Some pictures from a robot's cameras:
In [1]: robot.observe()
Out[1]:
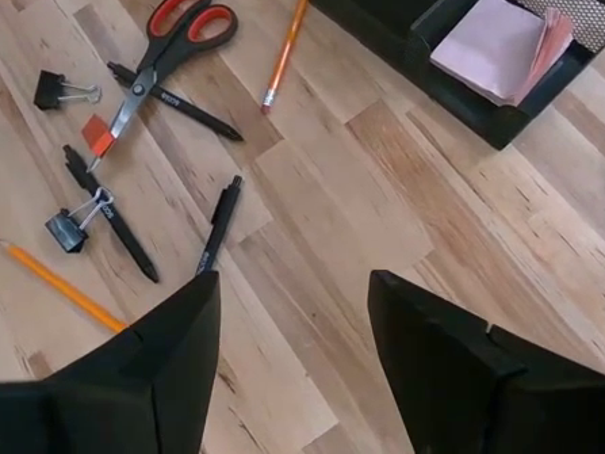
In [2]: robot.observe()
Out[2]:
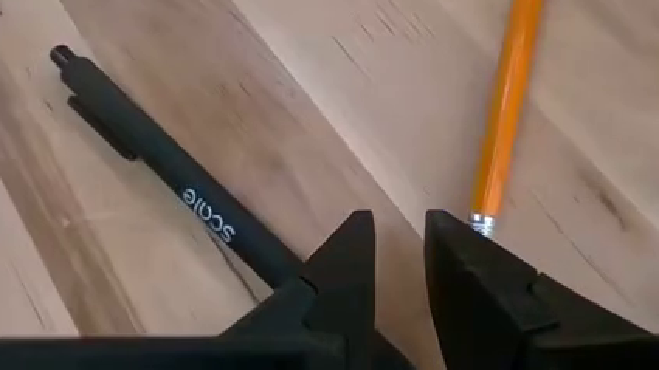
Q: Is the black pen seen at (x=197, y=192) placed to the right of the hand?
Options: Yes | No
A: No
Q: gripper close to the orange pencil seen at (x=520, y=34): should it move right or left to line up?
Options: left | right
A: right
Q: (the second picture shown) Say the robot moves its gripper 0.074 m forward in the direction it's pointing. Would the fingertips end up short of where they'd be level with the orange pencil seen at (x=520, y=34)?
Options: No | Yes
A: No
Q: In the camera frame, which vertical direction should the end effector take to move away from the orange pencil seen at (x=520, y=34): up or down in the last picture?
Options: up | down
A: down
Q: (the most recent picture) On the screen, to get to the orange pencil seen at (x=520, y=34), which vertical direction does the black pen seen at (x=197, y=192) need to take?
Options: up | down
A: up
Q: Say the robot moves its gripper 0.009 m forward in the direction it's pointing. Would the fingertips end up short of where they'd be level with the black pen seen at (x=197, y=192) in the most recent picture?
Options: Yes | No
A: Yes
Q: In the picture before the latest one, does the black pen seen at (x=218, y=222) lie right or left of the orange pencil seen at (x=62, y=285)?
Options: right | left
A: right
